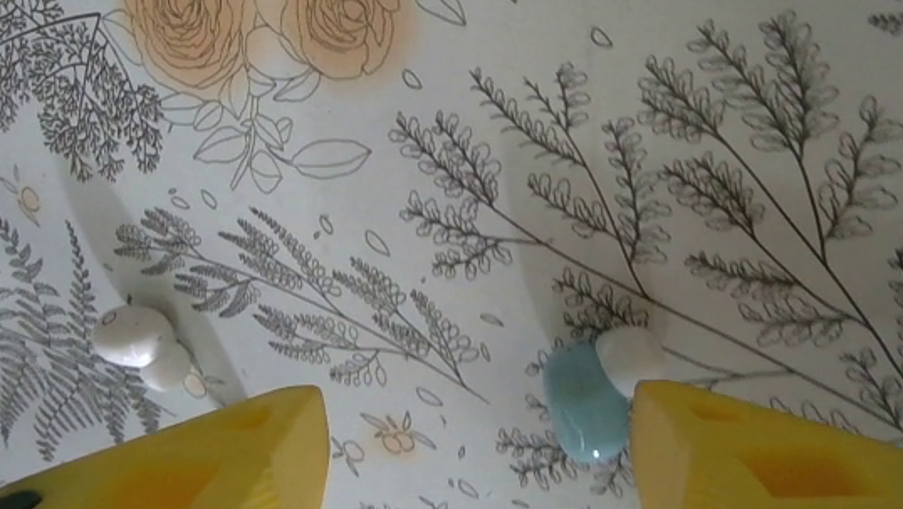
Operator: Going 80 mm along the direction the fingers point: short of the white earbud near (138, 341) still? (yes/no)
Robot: no
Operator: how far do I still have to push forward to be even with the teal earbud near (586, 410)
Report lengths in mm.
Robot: The forward offset of the teal earbud near (586, 410) from the gripper's fingertips along the gripper's axis is 17 mm.
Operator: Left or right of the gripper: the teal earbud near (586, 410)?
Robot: Relative to the gripper, the teal earbud near (586, 410) is on the right.
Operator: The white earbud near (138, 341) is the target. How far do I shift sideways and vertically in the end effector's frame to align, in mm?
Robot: In the gripper's own frame, pointing the fingers straight at the white earbud near (138, 341) calls for a shift of 86 mm to the left and 39 mm down.
